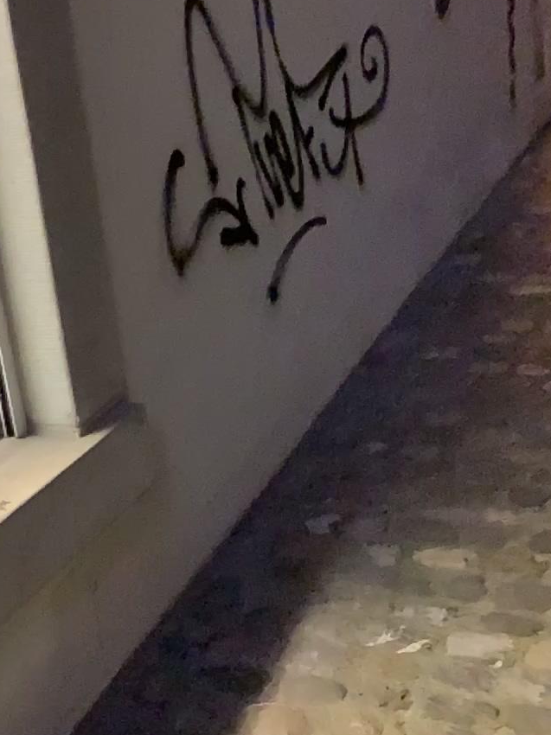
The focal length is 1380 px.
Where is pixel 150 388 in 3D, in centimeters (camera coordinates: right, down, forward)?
(-21, 3, 227)

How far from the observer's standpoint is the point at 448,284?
3525 mm

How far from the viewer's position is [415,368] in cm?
306

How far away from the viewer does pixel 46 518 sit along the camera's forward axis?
6.21 feet

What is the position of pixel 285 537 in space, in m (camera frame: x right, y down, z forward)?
(0.02, 0.30, 2.48)

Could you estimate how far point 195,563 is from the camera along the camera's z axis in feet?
7.97

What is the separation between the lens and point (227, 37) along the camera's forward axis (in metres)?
2.53

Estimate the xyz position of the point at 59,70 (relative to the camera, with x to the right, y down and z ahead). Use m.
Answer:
(-0.31, -0.43, 1.95)

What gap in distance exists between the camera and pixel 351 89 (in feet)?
10.2

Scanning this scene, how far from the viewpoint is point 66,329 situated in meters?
2.03

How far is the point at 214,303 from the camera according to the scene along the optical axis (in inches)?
98.9

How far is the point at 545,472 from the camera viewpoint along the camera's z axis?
8.49ft
